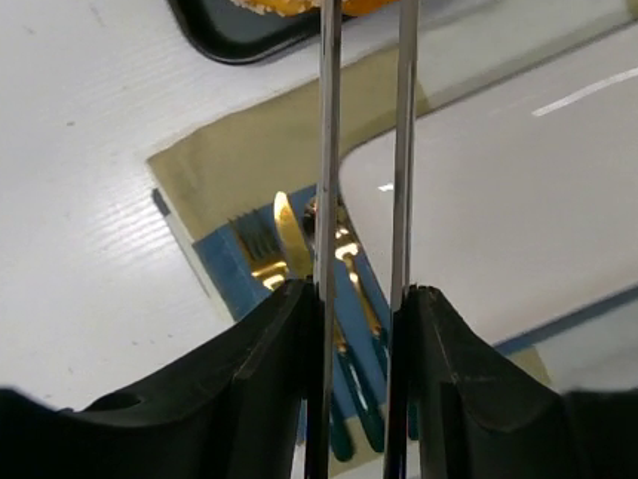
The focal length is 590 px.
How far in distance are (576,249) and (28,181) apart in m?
0.36

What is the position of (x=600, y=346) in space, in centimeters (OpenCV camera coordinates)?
(19.4, 7.4, 38.4)

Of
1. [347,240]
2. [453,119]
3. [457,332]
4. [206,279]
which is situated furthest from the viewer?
[206,279]

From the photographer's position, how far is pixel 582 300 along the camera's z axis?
35.8cm

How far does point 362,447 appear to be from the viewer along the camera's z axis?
1.366 ft

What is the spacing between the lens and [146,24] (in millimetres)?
382

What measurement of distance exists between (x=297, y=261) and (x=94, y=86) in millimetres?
174

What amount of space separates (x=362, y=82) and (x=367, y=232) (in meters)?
0.09

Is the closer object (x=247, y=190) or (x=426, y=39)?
(x=426, y=39)

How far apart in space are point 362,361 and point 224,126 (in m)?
0.18

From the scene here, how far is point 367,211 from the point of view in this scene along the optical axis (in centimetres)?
36.2

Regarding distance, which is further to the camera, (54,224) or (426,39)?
(54,224)

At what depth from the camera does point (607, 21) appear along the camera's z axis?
13.49 inches

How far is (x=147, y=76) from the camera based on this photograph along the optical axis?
1.272ft

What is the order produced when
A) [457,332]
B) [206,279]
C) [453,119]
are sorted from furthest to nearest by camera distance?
[206,279], [453,119], [457,332]

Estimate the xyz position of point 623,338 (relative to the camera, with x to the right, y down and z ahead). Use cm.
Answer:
(21.0, 6.9, 38.1)

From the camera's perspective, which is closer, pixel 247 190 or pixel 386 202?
pixel 386 202

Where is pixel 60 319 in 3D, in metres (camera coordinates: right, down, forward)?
(-0.178, 0.055, 0.422)

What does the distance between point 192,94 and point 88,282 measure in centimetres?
14.7

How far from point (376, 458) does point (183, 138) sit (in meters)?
0.26

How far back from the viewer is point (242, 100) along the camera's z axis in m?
0.38

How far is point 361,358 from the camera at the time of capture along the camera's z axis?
0.40 metres

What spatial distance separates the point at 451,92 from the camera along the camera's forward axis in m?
0.36
